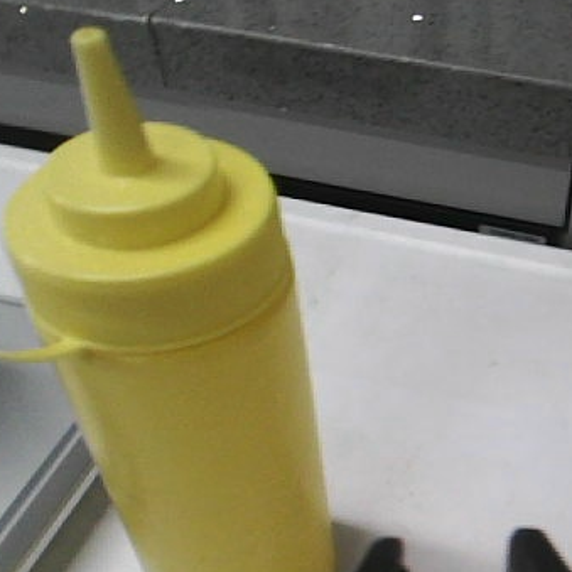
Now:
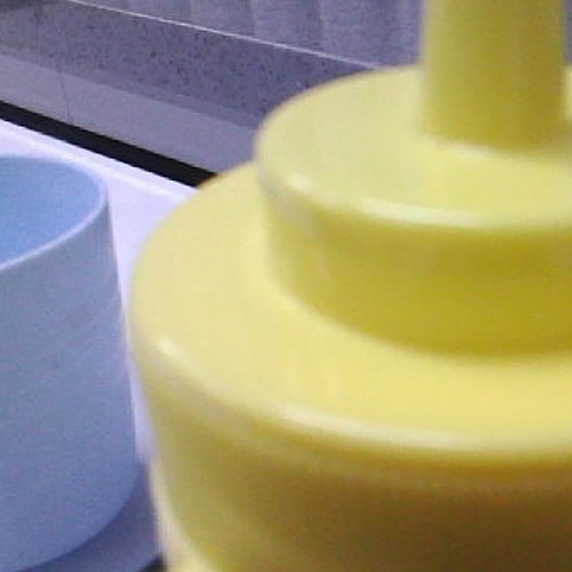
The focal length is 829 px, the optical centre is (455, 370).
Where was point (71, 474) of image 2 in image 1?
out of view
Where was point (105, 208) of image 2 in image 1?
out of view
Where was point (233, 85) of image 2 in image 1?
out of view
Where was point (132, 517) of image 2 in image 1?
out of view
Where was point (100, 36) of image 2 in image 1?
out of view
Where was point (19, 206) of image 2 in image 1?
out of view
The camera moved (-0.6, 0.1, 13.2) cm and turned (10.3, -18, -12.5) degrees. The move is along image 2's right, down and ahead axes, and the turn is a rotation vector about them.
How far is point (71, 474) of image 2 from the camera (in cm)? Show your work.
Same point in image 1: out of view, so can't triangulate
Depth ≈ 19.5 cm
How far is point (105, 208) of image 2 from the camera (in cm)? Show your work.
Same point in image 1: out of view, so can't triangulate
Depth ≈ 18.0 cm
